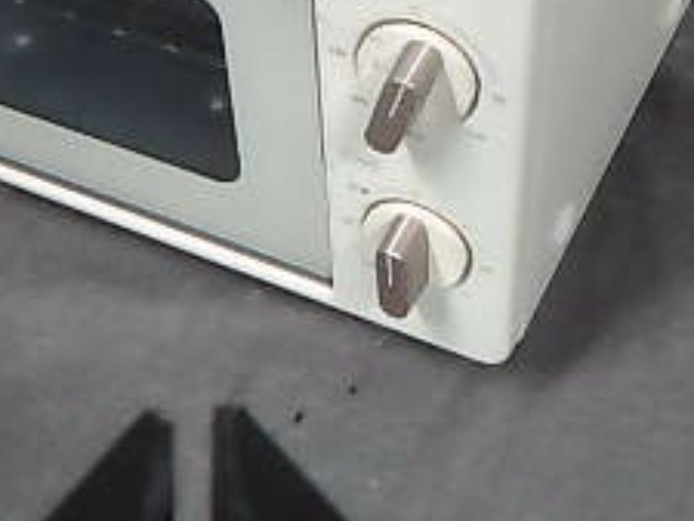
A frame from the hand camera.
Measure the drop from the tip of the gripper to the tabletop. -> 0.321 metres
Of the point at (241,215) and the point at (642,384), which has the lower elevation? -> the point at (642,384)
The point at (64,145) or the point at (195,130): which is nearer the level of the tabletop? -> the point at (64,145)
